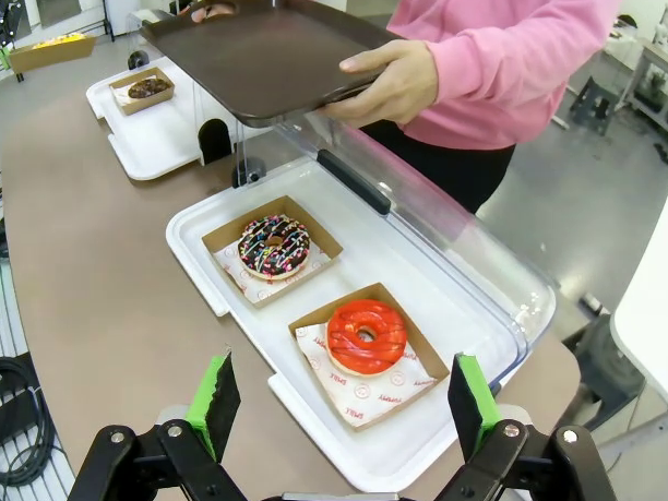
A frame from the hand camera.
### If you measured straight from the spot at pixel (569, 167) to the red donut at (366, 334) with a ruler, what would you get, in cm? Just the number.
258.0

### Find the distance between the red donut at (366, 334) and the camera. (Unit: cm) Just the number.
44.3

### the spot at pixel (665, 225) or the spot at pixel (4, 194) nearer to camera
spot at pixel (4, 194)

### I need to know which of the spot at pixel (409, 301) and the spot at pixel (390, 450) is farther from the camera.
spot at pixel (409, 301)

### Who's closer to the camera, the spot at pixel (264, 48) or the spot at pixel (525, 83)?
spot at pixel (525, 83)

